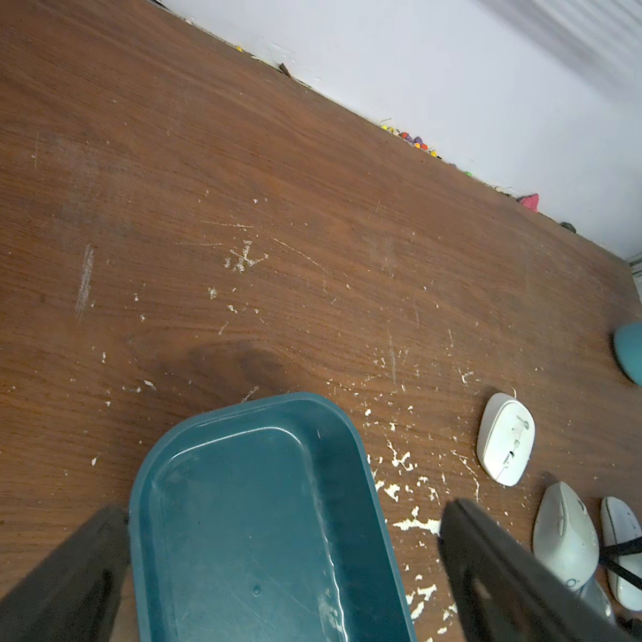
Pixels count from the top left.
> How far does the white mouse @ (565, 540) sit from the gripper fingertips?
(A) 43.6 centimeters
(B) 63.9 centimeters
(A) 43.6 centimeters
